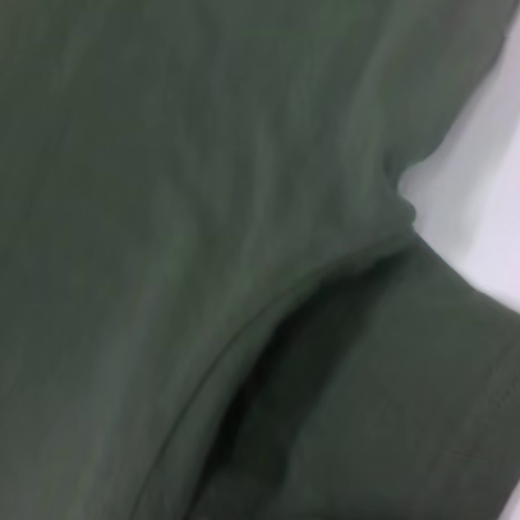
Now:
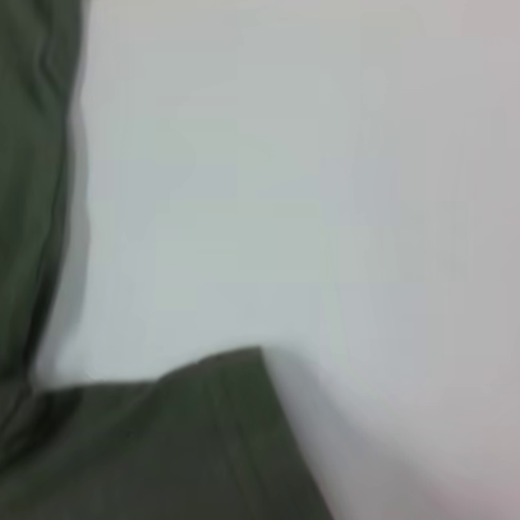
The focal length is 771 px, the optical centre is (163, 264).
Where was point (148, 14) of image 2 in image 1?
out of view
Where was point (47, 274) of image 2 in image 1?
[469, 99]
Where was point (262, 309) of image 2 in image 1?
out of view
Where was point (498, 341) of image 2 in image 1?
out of view
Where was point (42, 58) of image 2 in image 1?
out of view
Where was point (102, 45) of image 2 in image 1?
out of view
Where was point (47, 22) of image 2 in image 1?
out of view
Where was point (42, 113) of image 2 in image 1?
out of view
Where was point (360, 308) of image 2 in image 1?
out of view
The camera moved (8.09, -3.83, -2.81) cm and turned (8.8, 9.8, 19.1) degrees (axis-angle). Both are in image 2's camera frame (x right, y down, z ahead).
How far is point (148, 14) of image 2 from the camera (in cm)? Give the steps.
Same point in image 1: out of view, so can't triangulate
Depth ≈ 33.2 cm
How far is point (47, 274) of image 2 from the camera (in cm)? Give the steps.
Same point in image 1: (469, 99)
Lens distortion: small
With the camera's turn undone = (469, 99) rotated by (-8.8, -9.8, -19.1) degrees = (275, 160)
Shift in x = 275 - 47 = 228 px
Pixels from centre = 275 - 163 = 112 px
Depth = (focal length × move right - pixels from centre × move ahead) / shift = (771 × 8.09 - 112 × (-2.81)) / 228 = (6237.39 - (-314.72)) / 228 = 6552.11 / 228 = 28.7 cm
